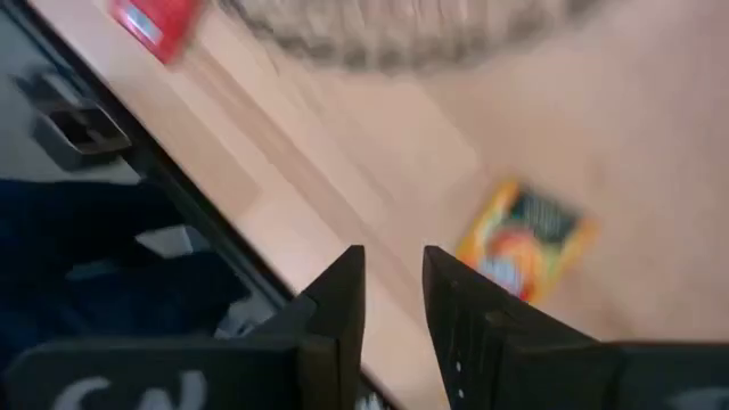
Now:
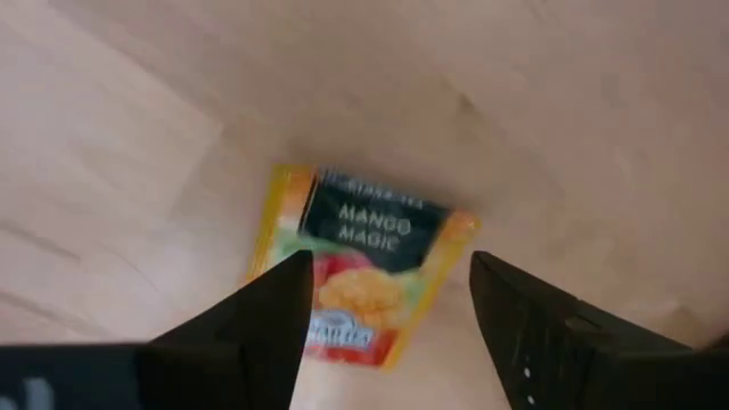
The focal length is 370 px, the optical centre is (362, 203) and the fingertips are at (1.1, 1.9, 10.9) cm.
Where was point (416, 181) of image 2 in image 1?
[570, 197]
